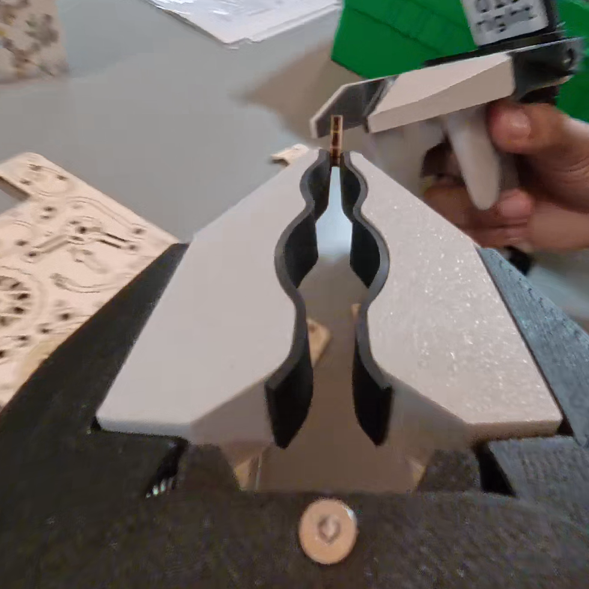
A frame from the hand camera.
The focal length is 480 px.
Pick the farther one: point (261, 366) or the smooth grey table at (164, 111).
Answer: The smooth grey table at (164, 111).
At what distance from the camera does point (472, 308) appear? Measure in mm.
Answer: 81 mm.
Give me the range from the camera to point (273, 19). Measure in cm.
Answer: 41.7 cm.
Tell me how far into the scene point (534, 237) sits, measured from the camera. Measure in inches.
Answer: 9.8 in.
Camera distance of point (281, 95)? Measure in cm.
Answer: 33.7 cm.
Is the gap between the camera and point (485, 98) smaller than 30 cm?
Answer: Yes.
